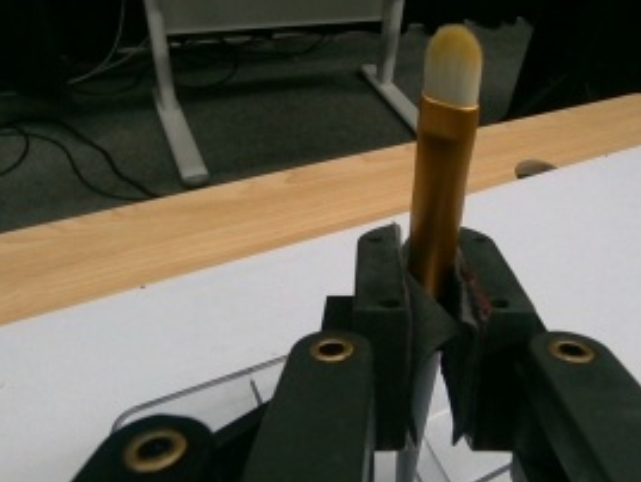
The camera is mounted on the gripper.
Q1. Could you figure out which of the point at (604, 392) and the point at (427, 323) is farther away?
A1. the point at (427, 323)

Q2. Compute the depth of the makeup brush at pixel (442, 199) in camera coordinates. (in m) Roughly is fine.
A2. 0.09 m

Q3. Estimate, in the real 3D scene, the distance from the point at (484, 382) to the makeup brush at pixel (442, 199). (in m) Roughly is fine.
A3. 0.03 m

